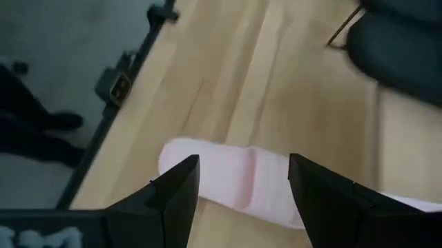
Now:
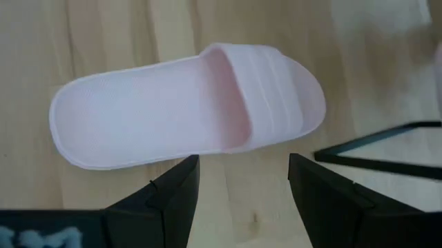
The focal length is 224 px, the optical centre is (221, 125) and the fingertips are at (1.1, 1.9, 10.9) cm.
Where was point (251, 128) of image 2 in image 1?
[252, 199]
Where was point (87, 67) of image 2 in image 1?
[189, 131]
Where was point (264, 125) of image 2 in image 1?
[262, 201]
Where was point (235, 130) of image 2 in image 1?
[245, 198]
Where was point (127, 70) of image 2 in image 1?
[205, 142]
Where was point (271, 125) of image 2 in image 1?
[267, 203]
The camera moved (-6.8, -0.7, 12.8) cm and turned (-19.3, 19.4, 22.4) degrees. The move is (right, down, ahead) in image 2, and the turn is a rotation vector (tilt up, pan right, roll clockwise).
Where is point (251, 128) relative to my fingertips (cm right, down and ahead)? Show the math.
Same point in image 1: (252, 199)
Lens distortion: small
Corrected for the turn = (252, 199) rotated by (19.3, -19.4, -22.4) degrees = (187, 120)
Disparity in x = 187 - 251 = -64 px
Pixels from centre = 187 - 221 = -34 px
Depth = (focal length · move right - pixels from centre · move ahead) / disparity = (224 · (-6.8) - (-34) · 12.8) / (-64) = (-1523.2 - (-435.2)) / (-64) = -1088 / (-64) = 17.0 cm
Right of the camera = (x - centre x) · depth / focal length = (251 - 221) · 17.0 / 224 = 2.3 cm
Down from the camera = (y - centre y) · depth / focal length = (128 - 125) · 17.0 / 224 = 0.2 cm
Offset = (right, down, depth) - fingertips = (2.3, 0.2, 17.0) - (1.1, 1.9, 10.9) = (1.2, -1.7, 6.1) cm
Between the fingers? no
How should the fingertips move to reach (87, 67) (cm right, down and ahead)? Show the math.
Same point in image 1: (189, 131)
Lens distortion: small, but the shift is too small to rely on once the turn is undone
Estimated depth ≈ 19.5 cm
Right of the camera = (x - centre x) · depth / focal length = (87 - 221) · 19.5 / 224 = -11.7 cm
Down from the camera = (y - centre y) · depth / focal length = (67 - 125) · 19.5 / 224 = -5.0 cm
Offset = (right, down, depth) - fingertips = (-11.7, -5.0, 19.5) - (1.1, 1.9, 10.9) = (-12.8, -6.9, 8.6) cm
Between the fingers? no
